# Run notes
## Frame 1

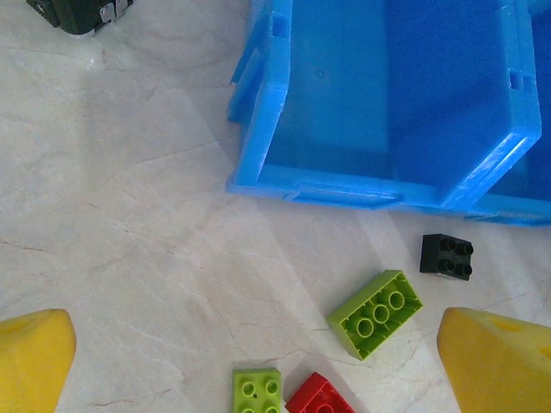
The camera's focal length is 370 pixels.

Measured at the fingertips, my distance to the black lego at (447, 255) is 25 cm.
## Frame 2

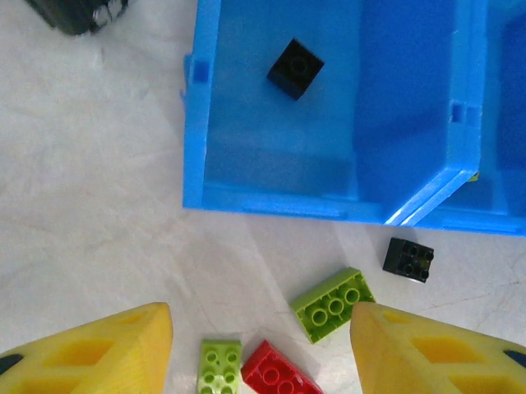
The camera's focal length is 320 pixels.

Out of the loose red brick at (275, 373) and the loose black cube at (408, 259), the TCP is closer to the loose red brick.
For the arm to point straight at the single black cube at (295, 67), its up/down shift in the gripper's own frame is 5 cm up.
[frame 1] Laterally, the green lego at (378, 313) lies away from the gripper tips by 9 cm to the right.
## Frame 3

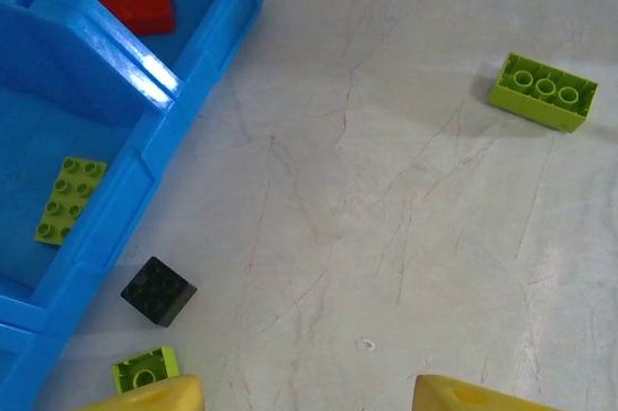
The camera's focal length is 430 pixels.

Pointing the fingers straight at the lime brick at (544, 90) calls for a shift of 17 cm to the right and 3 cm up.
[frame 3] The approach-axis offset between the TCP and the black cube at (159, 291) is 16 cm.
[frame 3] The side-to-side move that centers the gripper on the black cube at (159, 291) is 9 cm to the left.
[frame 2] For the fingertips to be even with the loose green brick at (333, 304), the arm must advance 13 cm.
